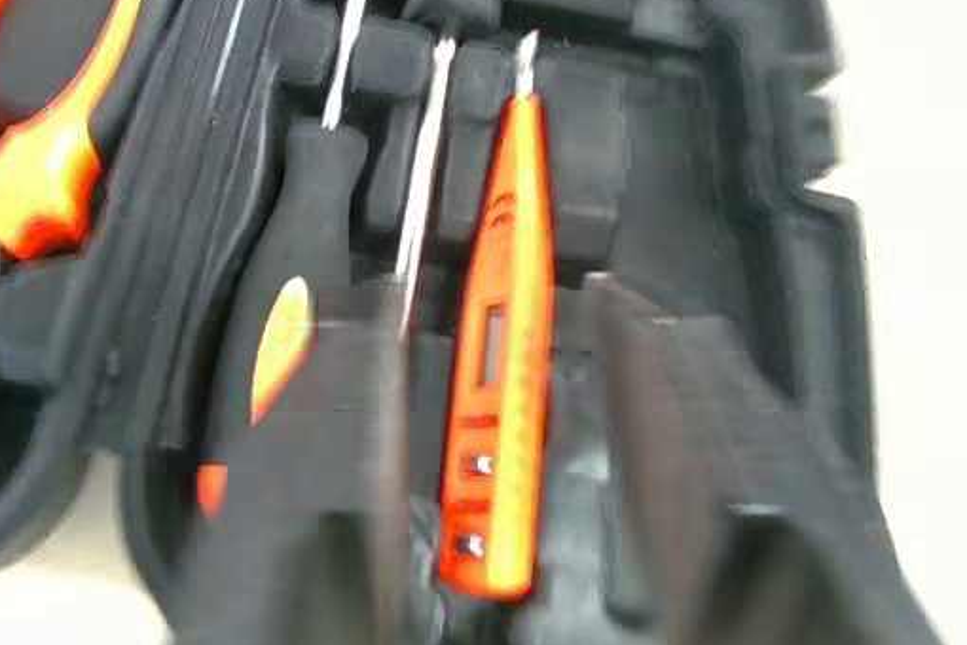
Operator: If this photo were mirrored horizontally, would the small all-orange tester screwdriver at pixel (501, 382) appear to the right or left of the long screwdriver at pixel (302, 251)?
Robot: Left
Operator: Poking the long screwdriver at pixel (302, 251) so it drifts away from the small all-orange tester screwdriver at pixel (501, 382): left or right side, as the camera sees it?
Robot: Right
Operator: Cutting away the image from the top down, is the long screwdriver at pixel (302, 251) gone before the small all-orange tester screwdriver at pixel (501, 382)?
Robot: Yes
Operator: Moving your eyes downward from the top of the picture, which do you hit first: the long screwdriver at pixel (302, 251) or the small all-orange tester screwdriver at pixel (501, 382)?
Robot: The long screwdriver
